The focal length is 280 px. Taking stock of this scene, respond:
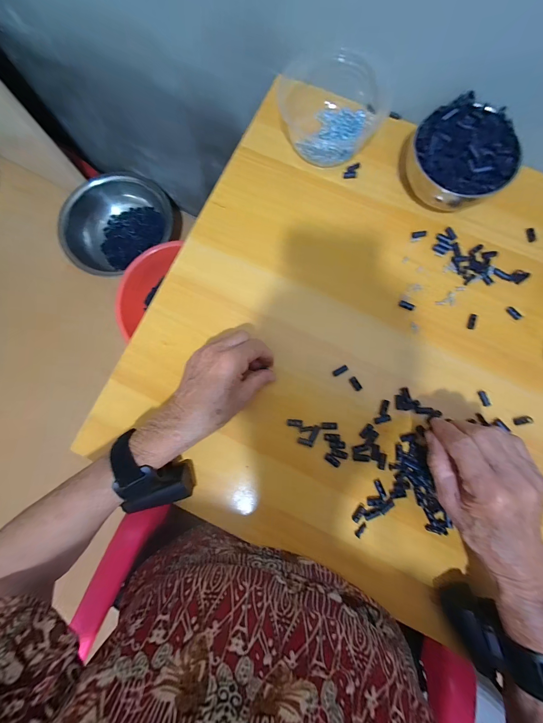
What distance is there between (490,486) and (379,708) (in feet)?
0.594

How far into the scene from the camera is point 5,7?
497 mm

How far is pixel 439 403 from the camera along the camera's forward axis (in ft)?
1.089

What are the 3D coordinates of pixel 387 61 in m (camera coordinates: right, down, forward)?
(0.218, -0.561, 0.515)

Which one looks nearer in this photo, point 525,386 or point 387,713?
point 387,713

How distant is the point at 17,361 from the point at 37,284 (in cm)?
32.2

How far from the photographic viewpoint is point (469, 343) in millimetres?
345

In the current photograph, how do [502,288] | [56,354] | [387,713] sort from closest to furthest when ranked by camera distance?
[387,713] < [502,288] < [56,354]

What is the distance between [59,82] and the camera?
620 millimetres

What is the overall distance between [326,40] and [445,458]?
73.5 centimetres

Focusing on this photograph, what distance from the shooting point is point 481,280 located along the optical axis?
352mm

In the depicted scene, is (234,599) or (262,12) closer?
(234,599)

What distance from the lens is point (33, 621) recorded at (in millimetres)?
210

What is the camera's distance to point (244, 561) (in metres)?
0.296

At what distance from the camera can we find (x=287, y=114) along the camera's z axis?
38.5 centimetres

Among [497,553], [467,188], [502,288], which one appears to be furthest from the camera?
[502,288]

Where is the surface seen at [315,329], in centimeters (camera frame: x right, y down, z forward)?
(5.5, -4.0, 34.5)

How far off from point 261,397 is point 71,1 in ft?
2.407

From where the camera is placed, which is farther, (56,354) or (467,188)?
(56,354)

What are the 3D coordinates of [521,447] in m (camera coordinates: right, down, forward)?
(0.227, 0.078, 0.250)

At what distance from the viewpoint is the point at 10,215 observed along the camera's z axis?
3.172 ft

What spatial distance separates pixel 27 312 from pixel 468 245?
1.457 metres

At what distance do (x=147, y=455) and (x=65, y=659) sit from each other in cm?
14.2
